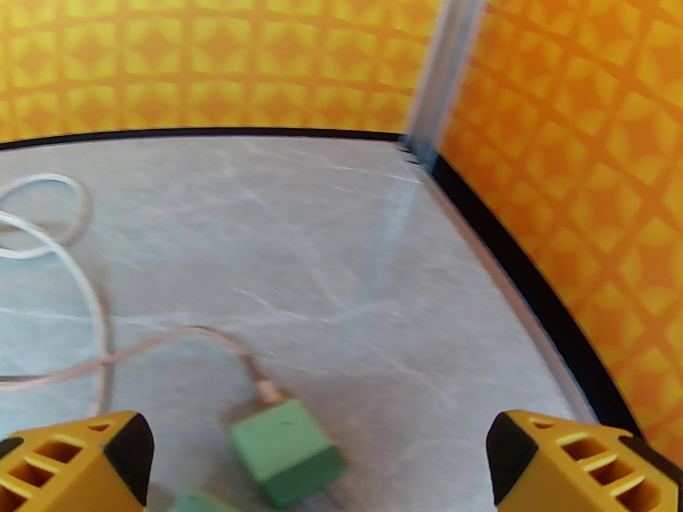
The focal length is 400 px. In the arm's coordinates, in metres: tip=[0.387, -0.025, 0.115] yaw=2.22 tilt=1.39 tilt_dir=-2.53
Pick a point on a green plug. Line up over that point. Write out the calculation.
Green plug: pixel (290, 456)
Where the gripper would land: (279, 499)
Error right in the picture: about 0.004 m
Error up in the picture: about 0.022 m
Picture right, in the arm's axes = (cos(yaw), sin(yaw)) = (cos(2.22), sin(2.22)) = (-0.605, 0.797)
Picture up, in the arm's axes = (-sin(yaw), cos(yaw)) = (-0.797, -0.605)
Move = error right * picture right + error up * picture up = 0.004 * (-0.605, 0.797) + 0.022 * (-0.797, -0.605) = (-0.020, -0.010) m
Target = tip + move = (0.387, -0.025) + (-0.020, -0.010) = (0.367, -0.035) m
Distance to move = sqrt((-0.020)^2 + (-0.010)^2) = 0.022 m
Already lined up (within 0.02 m)? 0.022 >= 0.02, so no
